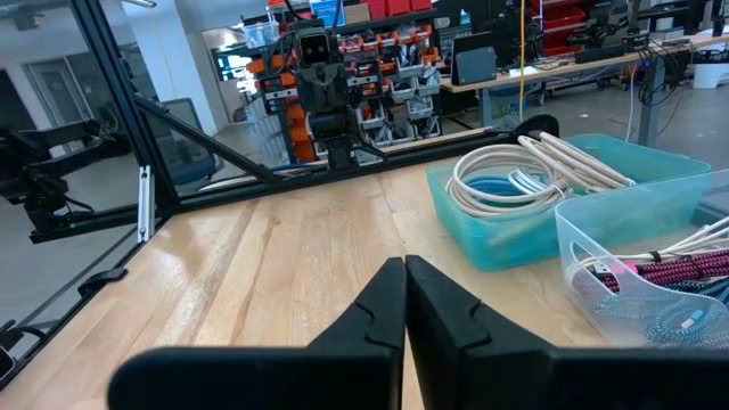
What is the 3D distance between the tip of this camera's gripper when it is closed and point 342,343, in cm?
5.3

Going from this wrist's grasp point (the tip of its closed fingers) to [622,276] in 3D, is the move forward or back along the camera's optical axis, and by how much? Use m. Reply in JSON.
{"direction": "forward", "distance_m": 0.145}

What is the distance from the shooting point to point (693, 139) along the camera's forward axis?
2892 millimetres

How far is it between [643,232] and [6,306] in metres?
3.096

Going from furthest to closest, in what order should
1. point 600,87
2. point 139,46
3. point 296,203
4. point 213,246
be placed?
point 600,87 → point 139,46 → point 296,203 → point 213,246

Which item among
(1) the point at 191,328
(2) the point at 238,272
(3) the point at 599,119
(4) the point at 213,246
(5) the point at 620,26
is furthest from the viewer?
(3) the point at 599,119

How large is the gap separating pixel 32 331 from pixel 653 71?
3.160 m

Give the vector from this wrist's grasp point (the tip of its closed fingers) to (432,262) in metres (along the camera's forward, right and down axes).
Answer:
(0.320, 0.066, 0.046)

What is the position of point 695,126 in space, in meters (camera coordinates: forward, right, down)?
(3.102, 2.795, -0.681)

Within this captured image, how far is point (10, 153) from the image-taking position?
674mm

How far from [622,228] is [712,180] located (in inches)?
4.17

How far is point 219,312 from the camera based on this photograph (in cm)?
41.1

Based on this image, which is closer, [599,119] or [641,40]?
[641,40]

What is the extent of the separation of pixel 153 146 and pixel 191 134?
7.6cm

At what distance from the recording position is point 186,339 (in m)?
0.377

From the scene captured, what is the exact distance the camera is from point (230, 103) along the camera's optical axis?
4.705 m

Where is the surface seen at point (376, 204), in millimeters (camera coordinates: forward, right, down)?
(615, 17, -5)

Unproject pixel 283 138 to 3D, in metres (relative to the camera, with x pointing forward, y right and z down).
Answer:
(2.968, -0.666, -0.553)

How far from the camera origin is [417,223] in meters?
0.523

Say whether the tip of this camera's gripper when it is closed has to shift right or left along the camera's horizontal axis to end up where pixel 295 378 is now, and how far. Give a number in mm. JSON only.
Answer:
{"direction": "left", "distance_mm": 17}

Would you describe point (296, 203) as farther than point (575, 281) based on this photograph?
Yes

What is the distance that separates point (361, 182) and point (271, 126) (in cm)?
247.2

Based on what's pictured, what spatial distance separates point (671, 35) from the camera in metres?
2.580

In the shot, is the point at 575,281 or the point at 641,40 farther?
the point at 641,40

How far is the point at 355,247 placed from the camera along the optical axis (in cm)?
49.3

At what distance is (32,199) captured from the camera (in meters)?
0.713
